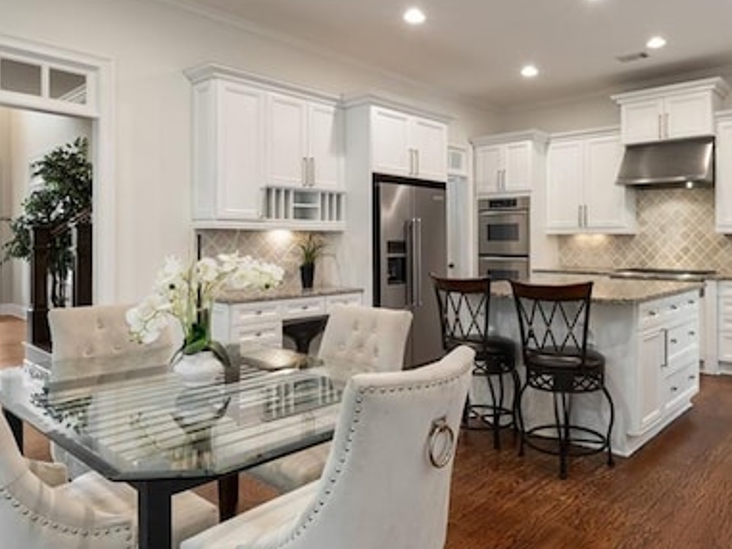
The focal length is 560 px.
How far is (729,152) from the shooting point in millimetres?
4821

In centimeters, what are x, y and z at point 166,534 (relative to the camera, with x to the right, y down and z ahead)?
(-46, 62, 148)

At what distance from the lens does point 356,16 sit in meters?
4.46

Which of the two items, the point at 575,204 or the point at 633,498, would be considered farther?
the point at 575,204

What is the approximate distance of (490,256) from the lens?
6715mm

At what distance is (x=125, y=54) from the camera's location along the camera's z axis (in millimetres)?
4168

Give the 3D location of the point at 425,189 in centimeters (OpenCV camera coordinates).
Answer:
(60, -84, 542)

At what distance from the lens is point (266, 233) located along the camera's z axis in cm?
495

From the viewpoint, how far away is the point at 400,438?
1279mm

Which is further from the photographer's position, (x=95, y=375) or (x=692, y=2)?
(x=692, y=2)

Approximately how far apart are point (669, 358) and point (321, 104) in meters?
3.45

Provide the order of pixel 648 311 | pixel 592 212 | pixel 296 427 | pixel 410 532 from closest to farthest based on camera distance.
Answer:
pixel 410 532 → pixel 296 427 → pixel 648 311 → pixel 592 212

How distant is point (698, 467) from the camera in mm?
2929

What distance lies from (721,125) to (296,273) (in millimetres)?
4237

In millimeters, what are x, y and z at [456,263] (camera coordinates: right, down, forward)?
(1137, -134, 6811)

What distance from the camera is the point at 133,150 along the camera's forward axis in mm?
4221

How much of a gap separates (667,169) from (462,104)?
106 inches

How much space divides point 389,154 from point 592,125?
9.49 feet

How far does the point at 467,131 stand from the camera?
6918 mm

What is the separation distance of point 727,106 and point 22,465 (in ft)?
19.9

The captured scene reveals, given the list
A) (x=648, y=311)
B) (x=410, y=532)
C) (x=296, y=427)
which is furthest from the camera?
(x=648, y=311)

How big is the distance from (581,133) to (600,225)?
42.8 inches

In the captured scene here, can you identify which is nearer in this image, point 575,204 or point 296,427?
point 296,427
